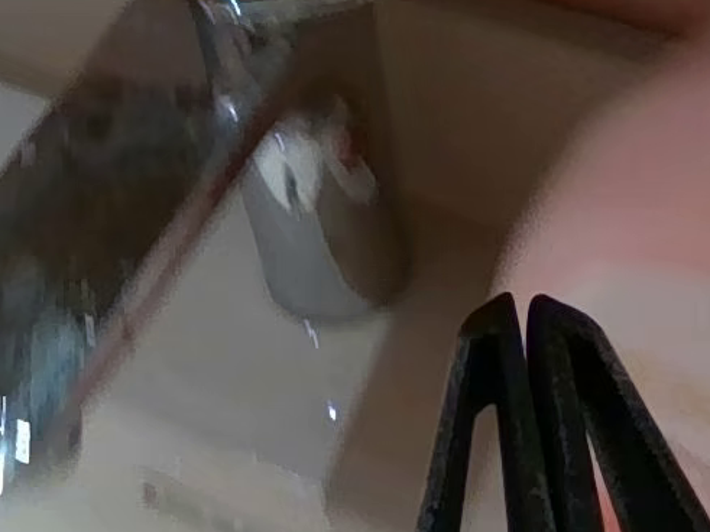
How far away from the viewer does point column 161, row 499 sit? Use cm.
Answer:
28.8 cm
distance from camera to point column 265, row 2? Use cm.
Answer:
21.2 cm
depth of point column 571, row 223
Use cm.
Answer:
16.7 cm
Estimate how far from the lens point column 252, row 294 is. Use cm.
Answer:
29.2 cm
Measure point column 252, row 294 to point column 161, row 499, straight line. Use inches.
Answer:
2.7 in
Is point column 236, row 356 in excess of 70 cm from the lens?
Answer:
no
